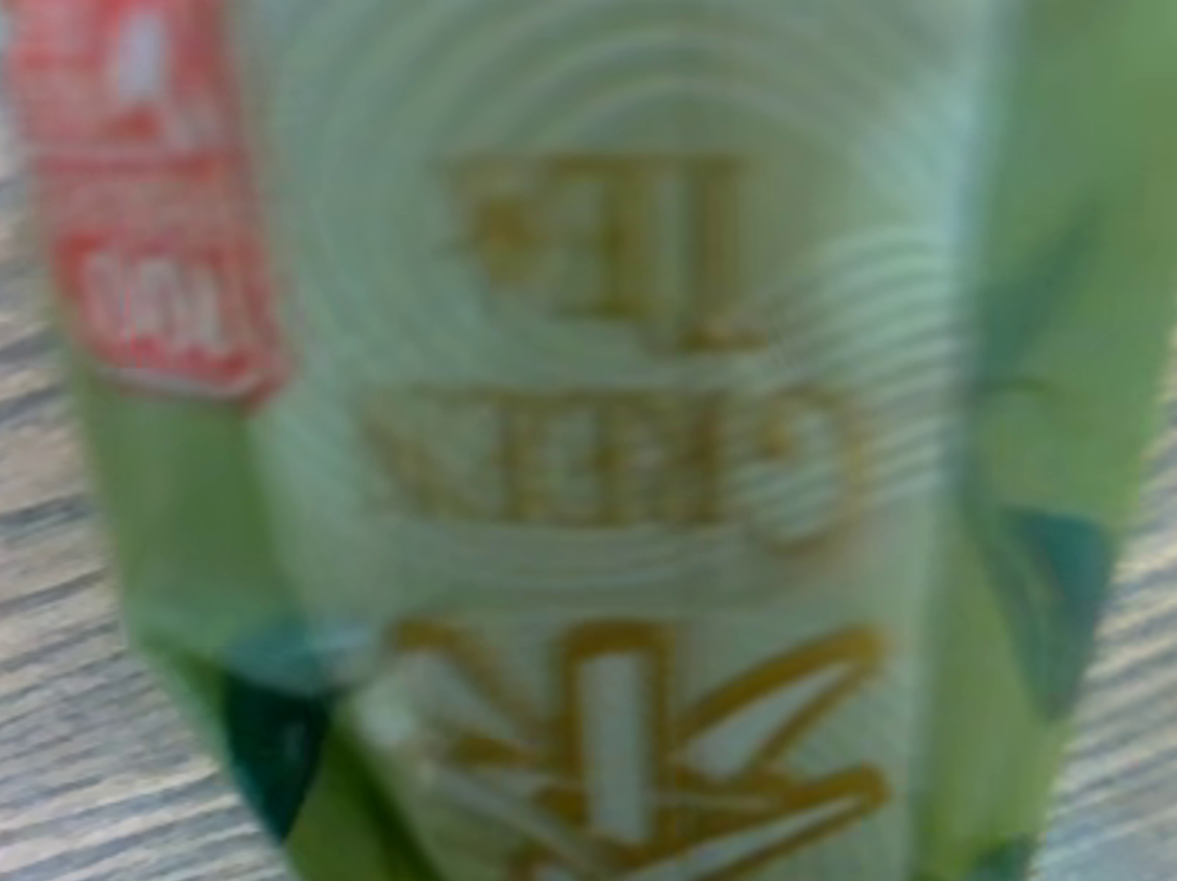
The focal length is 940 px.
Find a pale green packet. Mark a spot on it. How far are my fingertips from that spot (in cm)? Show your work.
Where the fingertips would meet: at (665, 859), depth ~ 9.5 cm
Pale green packet: at (621, 311), depth ~ 7.8 cm
Forward = object depth - fingertip depth = 7.8 - 9.5 = -1.7 cm
Right of the fingertips ~ -0.4 cm
Down from the fingertips ~ -5.2 cm
Distance = sqrt(forward**2 + right**2 + down**2) = sqrt((-1.7)**2 + (-0.4)**2 + (-5.2)**2) = 5.5 cm
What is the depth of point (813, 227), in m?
0.078
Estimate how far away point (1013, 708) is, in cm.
10.0
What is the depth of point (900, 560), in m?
0.088
